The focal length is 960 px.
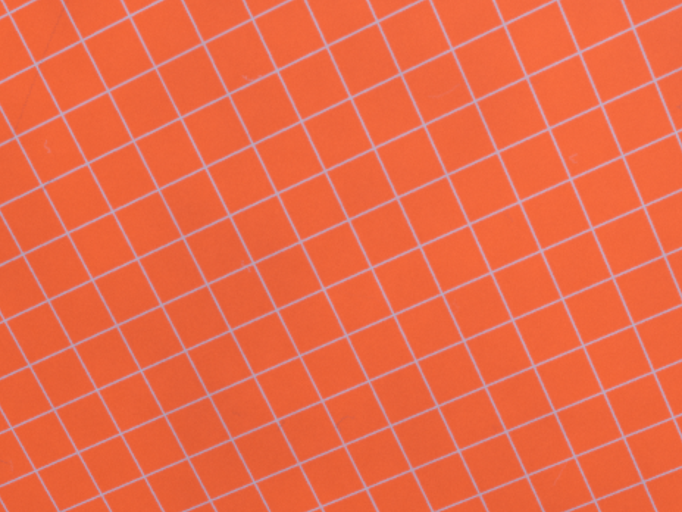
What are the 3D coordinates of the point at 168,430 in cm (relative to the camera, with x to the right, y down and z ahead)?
(-4.3, 4.4, 24.0)

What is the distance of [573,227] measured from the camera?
8.63 inches

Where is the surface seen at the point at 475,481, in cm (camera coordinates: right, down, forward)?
(3.3, 5.6, 23.5)

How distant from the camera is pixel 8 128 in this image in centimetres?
22.8

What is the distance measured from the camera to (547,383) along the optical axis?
0.747 feet

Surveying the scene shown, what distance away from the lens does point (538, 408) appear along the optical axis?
0.229 meters

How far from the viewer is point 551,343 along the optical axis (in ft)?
0.740

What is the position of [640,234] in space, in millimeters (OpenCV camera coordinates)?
(69, -5, 218)

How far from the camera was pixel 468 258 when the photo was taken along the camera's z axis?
0.733ft

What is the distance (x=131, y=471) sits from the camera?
9.59 inches

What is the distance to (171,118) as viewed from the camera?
0.734ft

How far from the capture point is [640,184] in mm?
216
